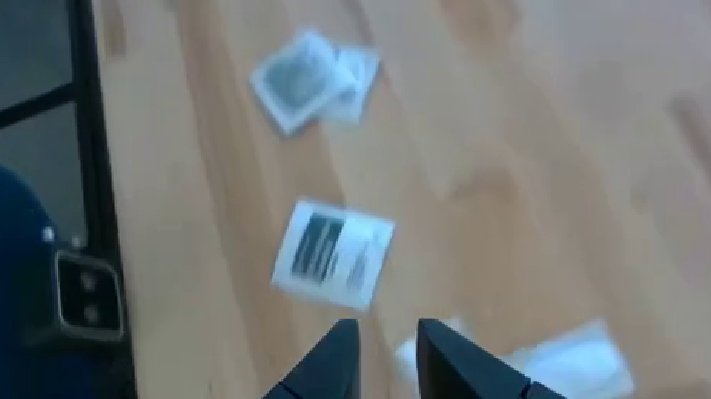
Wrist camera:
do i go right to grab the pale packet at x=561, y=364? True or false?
True
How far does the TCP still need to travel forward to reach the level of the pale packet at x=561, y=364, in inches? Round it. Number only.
4
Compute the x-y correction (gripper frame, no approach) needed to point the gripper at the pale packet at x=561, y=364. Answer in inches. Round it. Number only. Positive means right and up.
(3, -3)
